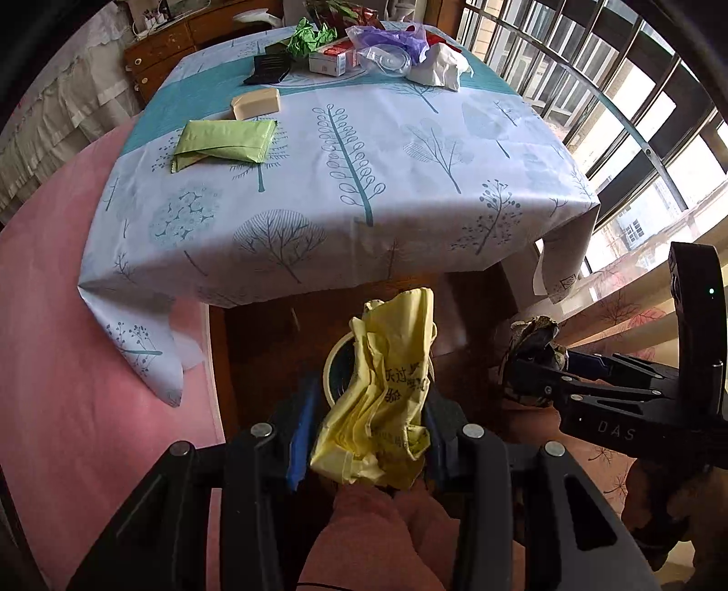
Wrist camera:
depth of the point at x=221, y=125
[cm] 22.3 centimetres
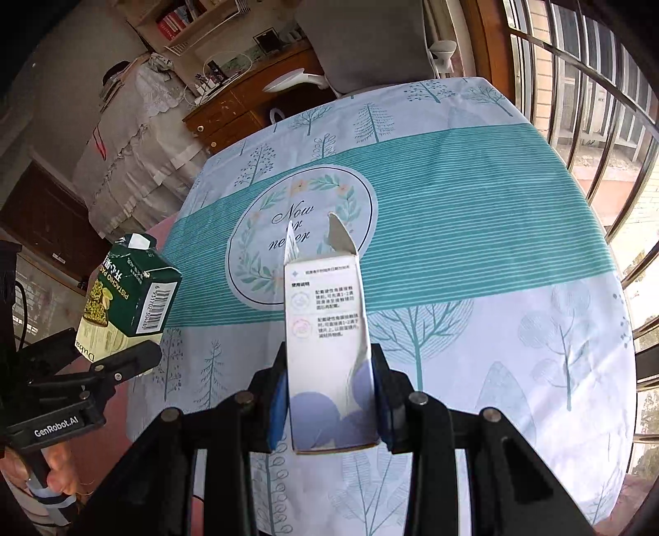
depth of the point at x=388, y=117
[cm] 31.5 centimetres
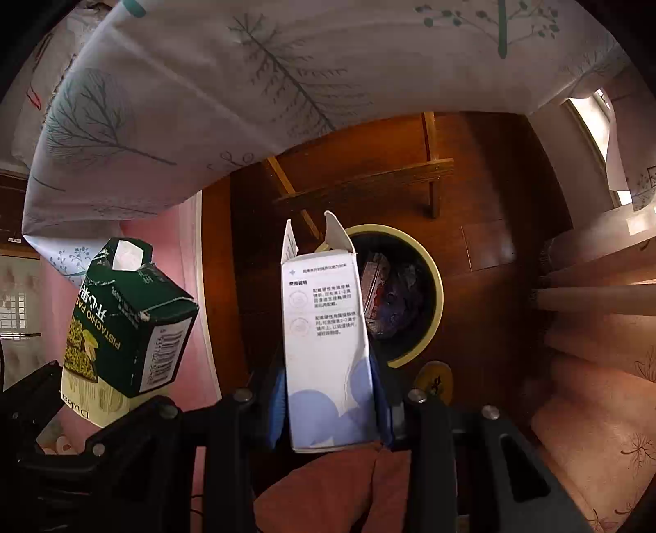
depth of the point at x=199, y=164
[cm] 15.1 centimetres
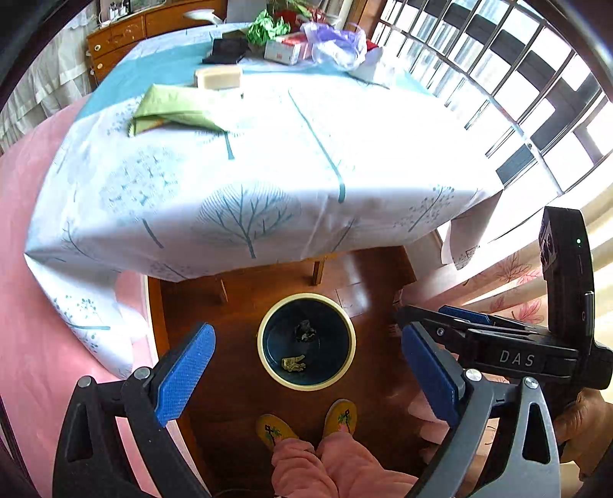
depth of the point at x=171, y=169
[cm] 16.5 centimetres
